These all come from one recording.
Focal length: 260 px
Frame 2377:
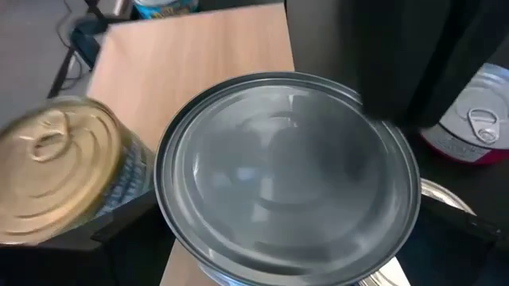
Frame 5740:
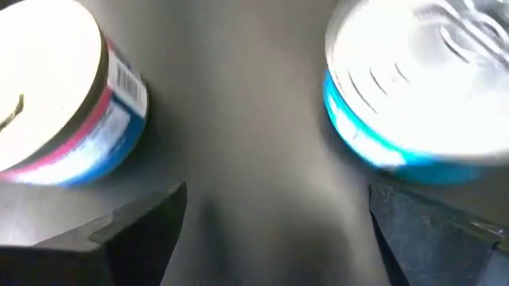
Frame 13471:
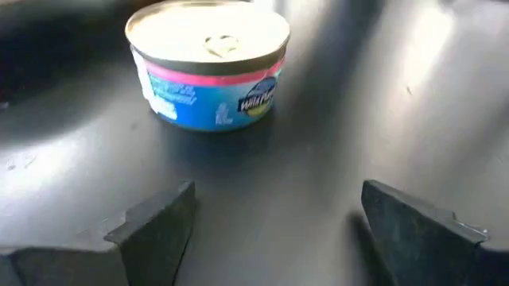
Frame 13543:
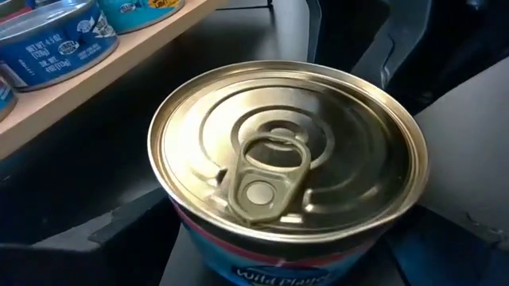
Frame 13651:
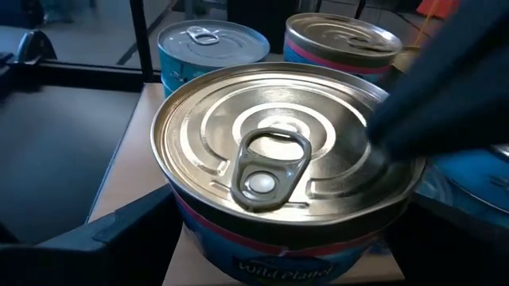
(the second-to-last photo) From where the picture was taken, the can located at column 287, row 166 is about 0.08 m away.
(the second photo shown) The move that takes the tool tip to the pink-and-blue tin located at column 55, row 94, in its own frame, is 0.08 m to the left, 0.04 m up and 0.00 m back.
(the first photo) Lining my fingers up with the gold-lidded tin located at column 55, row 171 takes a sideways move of 0.11 m to the left.
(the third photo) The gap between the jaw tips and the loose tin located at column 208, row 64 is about 0.06 m.
